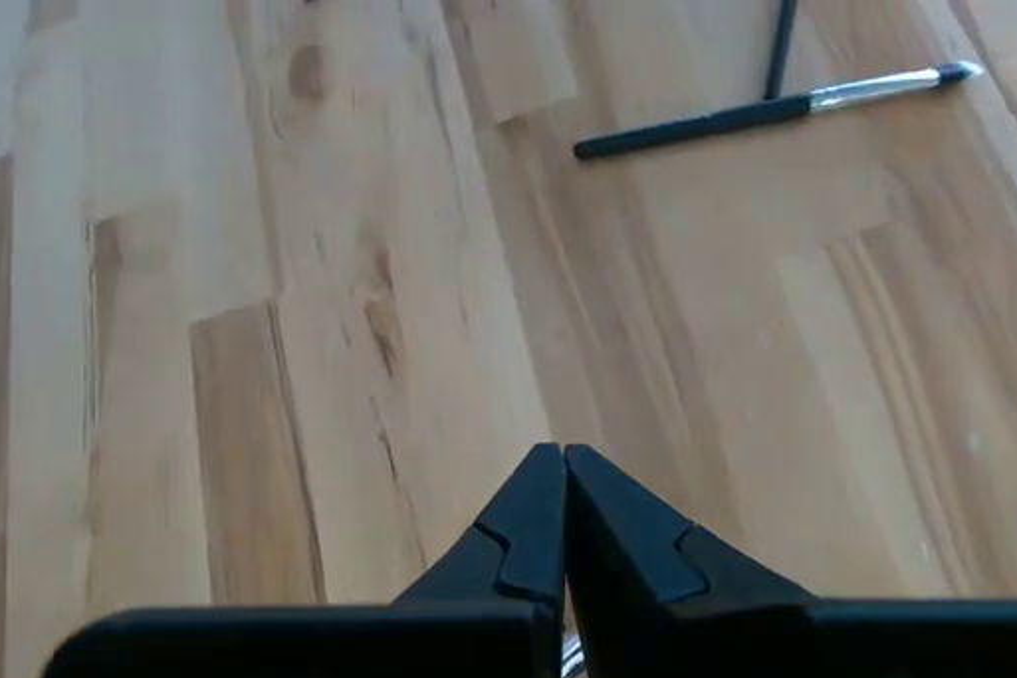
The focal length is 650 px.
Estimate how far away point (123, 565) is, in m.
0.233
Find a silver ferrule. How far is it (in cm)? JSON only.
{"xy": [869, 90], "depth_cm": 21.9}
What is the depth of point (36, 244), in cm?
28.4
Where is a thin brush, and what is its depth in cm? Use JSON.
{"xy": [795, 108], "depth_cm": 22.1}
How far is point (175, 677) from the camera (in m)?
0.035
